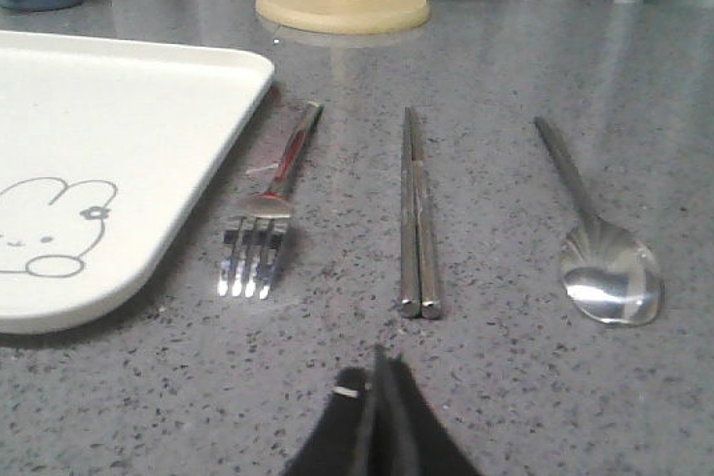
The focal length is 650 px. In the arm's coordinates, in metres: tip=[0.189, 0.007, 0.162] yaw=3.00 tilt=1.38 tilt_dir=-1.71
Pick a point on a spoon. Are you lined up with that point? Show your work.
Spoon: pixel (598, 239)
Spot straight below the gripper: below the image
Gap right in the image ~ 0.091 m
Gap up in the image ~ 0.148 m
Image right, in the arm's axes = (cos(yaw), sin(yaw)) = (cos(3.00), sin(3.00)) = (-0.990, 0.141)
Image up, in the arm's axes = (-sin(yaw), cos(yaw)) = (-0.141, -0.990)
Move = gap right * image right + gap up * image up = 0.091 * (-0.990, 0.141) + 0.148 * (-0.141, -0.990) = (-0.111, -0.134) m
Target = tip + move = (0.189, 0.007) + (-0.111, -0.134) = (0.078, -0.127) m
Length of the move = sqrt((-0.111)**2 + (-0.134)**2) = 0.174 m
Lined up (within 0.02 m)? 0.174 >= 0.02, so no
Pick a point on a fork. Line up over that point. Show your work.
Fork: pixel (265, 206)
Spot straight below the gripper: below the image
Gap right in the image ~ -0.043 m
Gap up in the image ~ 0.141 m
Image right, in the arm's axes = (cos(yaw), sin(yaw)) = (cos(3.00), sin(3.00)) = (-0.990, 0.141)
Image up, in the arm's axes = (-sin(yaw), cos(yaw)) = (-0.141, -0.990)
Move = gap right * image right + gap up * image up = -0.043 * (-0.990, 0.141) + 0.141 * (-0.141, -0.990) = (0.023, -0.146) m
Target = tip + move = (0.189, 0.007) + (0.023, -0.146) = (0.212, -0.139) m
Length of the move = sqrt(0.023**2 + (-0.146)**2) = 0.148 m
Lined up before moving (within 0.02 m)? 0.148 >= 0.02, so no
